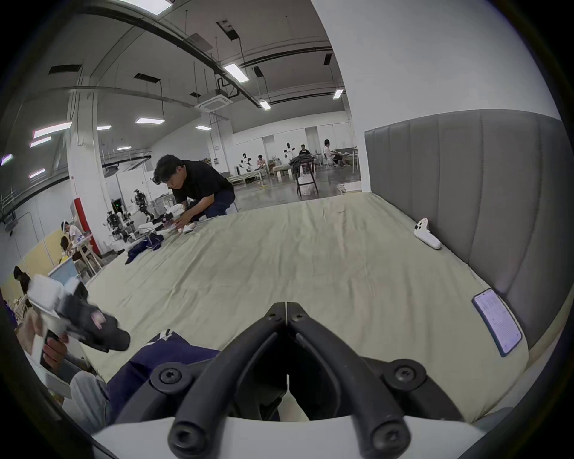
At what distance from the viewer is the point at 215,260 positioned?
587 millimetres

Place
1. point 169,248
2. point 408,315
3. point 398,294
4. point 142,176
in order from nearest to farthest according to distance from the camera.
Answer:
point 408,315 → point 398,294 → point 169,248 → point 142,176

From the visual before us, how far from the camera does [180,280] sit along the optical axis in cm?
49.7

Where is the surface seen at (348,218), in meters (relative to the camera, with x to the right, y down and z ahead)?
(0.257, -0.046, 0.679)

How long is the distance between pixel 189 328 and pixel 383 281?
0.464 m

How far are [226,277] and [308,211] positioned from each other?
1.761ft

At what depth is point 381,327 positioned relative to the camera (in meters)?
0.241

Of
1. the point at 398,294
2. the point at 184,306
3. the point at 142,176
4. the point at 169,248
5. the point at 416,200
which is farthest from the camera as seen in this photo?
the point at 142,176

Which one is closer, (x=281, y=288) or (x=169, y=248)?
(x=281, y=288)

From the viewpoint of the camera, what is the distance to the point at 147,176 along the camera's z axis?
4260 millimetres

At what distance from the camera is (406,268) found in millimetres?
350

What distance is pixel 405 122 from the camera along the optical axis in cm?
43.8

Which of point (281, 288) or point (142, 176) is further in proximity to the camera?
point (142, 176)

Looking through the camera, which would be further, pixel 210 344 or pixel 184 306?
pixel 184 306

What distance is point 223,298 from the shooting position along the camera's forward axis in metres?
0.398

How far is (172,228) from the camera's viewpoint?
3.885 ft

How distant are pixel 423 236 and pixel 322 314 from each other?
395 millimetres

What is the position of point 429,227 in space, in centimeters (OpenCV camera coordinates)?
(48.4, -0.9, 44.8)

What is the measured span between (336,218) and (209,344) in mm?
640

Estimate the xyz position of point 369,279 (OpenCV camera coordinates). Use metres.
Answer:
(0.194, 0.116, 0.357)

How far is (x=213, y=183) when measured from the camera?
1348 mm

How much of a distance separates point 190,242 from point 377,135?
1.116 m

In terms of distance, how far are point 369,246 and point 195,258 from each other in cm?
64.5
